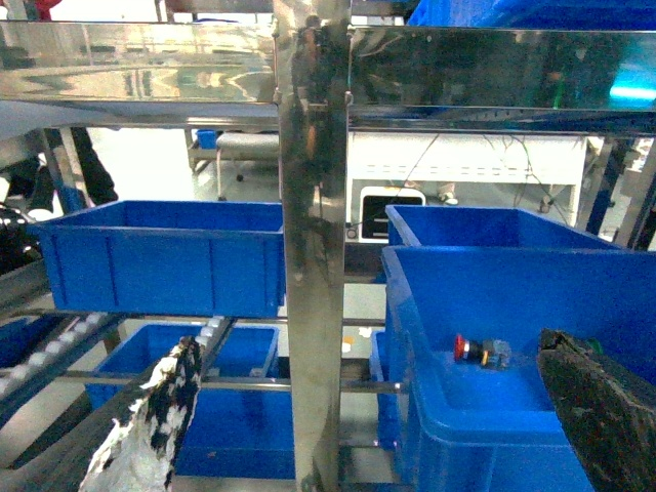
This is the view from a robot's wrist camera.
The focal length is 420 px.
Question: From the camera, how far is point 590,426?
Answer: Depth: 8.3 cm.

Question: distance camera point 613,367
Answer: Somewhere near 8.0 cm.

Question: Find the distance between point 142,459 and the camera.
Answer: I'd estimate 7.4 cm.

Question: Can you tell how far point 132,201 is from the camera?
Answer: The depth is 107.3 cm.

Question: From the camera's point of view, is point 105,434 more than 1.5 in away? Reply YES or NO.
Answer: YES

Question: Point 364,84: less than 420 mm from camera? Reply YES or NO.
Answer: YES

